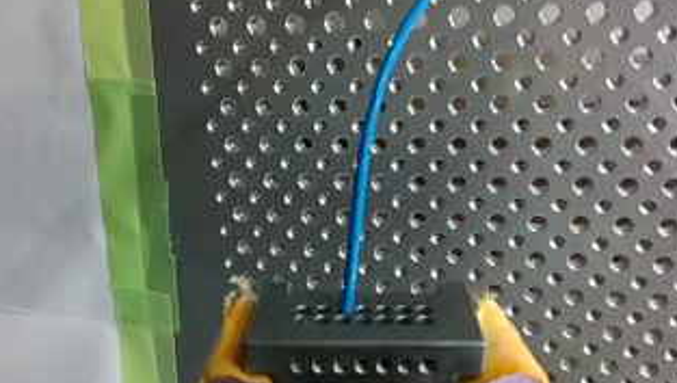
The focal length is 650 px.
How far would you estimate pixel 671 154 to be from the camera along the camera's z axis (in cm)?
30.2

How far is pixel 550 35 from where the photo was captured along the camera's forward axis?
300mm

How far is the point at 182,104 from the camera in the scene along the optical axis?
1.163 feet

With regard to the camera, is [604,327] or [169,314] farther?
[169,314]

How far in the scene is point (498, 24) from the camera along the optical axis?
0.304 metres

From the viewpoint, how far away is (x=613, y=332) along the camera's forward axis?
337 mm

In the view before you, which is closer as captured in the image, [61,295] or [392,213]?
[392,213]

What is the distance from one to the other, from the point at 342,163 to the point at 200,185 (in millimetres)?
84

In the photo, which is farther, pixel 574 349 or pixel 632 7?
pixel 574 349

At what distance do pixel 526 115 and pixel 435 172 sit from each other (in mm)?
52

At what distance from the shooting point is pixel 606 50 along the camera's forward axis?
0.296 meters

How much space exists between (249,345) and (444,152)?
23.4cm

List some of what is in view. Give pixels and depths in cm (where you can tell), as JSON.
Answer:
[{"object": "blue cable", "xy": [364, 185]}, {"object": "black connector block", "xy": [364, 336], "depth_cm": 10.8}]

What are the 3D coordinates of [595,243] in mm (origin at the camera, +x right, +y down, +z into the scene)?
(129, 26, 324)

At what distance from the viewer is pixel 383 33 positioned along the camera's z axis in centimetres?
31.7

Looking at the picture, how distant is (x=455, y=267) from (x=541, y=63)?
4.38 inches

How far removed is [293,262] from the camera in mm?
369

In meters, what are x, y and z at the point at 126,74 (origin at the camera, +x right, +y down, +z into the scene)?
(-0.113, -0.062, 0.357)
